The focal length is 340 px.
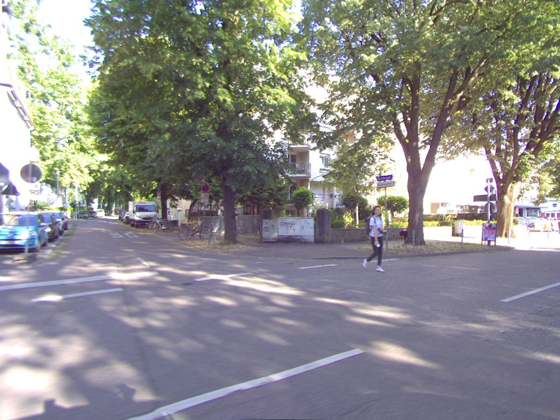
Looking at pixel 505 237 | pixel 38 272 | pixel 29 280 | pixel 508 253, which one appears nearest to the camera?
pixel 29 280

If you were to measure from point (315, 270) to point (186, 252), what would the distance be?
5615 mm

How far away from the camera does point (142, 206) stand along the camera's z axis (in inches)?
1342

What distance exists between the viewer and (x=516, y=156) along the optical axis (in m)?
20.3

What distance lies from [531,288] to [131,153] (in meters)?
24.4

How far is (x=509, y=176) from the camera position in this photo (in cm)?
2115

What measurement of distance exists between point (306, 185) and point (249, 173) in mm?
19924

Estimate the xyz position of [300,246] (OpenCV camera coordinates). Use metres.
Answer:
(0.84, 1.41, 13.88)

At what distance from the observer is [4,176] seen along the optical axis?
442 inches

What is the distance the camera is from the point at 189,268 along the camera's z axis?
29.4 ft

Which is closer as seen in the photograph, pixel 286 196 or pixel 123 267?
pixel 123 267

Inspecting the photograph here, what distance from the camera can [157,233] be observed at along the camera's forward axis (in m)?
22.8

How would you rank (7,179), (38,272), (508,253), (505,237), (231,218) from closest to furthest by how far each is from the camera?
(38,272)
(7,179)
(508,253)
(231,218)
(505,237)

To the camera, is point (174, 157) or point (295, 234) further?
point (295, 234)

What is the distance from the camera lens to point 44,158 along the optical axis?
4639cm

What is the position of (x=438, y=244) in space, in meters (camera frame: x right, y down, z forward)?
(7.02, 1.46, 15.13)

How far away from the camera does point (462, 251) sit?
13.1 meters

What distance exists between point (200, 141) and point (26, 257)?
647 cm

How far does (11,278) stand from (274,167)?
939 cm

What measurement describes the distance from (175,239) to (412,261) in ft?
40.7

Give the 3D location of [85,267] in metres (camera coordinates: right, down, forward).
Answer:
(-5.30, 1.50, 9.49)

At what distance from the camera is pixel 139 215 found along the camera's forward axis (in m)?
32.2

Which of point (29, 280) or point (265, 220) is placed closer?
point (29, 280)
